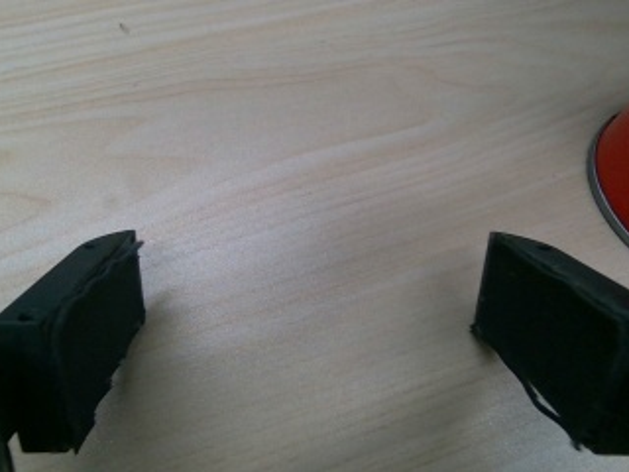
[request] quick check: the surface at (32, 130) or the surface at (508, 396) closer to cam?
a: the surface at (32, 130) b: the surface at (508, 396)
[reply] b: the surface at (508, 396)
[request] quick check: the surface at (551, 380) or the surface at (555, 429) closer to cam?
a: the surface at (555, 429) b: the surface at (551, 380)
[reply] b: the surface at (551, 380)
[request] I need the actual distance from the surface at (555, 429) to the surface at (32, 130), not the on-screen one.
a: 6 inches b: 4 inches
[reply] a: 6 inches
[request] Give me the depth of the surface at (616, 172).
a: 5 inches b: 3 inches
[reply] a: 5 inches
